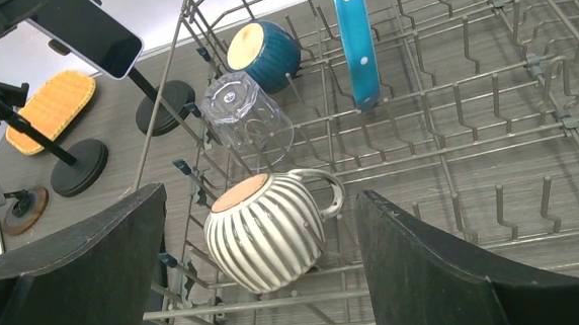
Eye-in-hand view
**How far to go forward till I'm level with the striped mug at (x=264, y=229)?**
6.6 centimeters

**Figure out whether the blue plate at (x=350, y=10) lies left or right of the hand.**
right

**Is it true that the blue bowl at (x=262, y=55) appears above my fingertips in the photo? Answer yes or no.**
yes

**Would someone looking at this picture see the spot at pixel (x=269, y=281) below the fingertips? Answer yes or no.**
yes

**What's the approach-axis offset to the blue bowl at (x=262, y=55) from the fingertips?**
29.4 centimeters

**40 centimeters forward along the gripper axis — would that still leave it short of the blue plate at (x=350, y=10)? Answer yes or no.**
no

